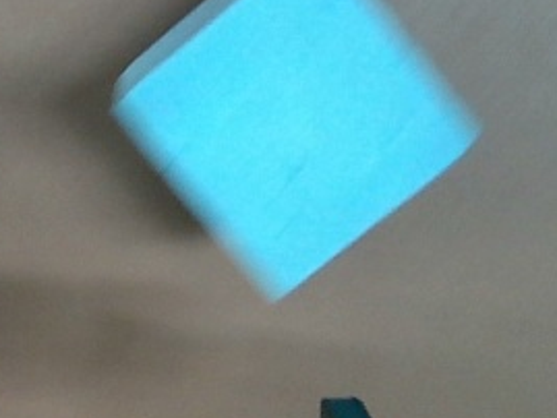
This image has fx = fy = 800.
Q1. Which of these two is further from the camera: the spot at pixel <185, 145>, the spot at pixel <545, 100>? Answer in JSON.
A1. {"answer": "spot at pixel <545, 100>"}

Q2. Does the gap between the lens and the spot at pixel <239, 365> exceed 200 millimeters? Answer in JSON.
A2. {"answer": true}

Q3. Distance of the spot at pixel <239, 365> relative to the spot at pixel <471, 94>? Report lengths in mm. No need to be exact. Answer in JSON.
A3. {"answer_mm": 111}

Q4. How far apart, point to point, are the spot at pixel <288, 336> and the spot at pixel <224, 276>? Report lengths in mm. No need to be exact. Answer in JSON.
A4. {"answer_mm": 29}

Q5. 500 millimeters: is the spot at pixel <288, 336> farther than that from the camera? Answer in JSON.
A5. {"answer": false}

